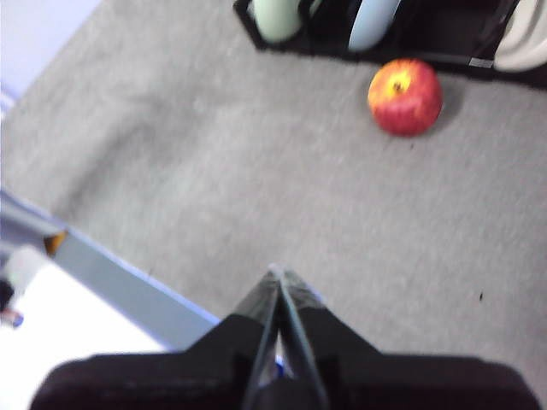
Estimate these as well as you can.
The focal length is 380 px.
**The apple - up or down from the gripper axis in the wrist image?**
Up

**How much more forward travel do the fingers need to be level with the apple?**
Around 26.7 cm

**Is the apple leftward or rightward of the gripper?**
Right

